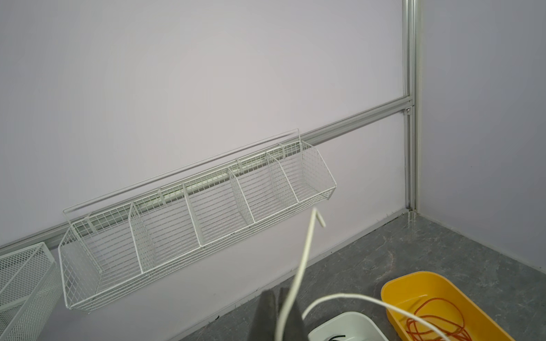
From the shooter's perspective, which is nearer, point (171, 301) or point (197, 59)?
point (197, 59)

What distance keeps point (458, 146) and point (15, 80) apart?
108.5cm

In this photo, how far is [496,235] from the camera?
0.704 m

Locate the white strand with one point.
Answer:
[306,253]

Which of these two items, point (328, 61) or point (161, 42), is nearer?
point (161, 42)

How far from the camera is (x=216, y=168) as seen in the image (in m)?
0.594

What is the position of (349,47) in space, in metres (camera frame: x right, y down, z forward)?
(0.217, -0.326, 0.662)

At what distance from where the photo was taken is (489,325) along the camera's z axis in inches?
17.72

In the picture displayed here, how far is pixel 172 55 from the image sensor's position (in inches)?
19.52

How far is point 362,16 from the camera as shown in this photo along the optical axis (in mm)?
655

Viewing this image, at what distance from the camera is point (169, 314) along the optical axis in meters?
0.649

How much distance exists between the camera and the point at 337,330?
52.1 centimetres

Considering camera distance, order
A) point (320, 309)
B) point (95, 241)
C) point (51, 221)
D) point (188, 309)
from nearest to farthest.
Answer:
point (51, 221)
point (95, 241)
point (320, 309)
point (188, 309)

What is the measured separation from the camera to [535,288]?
54.5cm

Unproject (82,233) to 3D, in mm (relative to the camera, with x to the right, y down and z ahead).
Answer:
(-409, 126, 500)

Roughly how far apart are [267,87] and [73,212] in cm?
51.2

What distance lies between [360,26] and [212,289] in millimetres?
826

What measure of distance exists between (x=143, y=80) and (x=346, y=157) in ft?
1.978
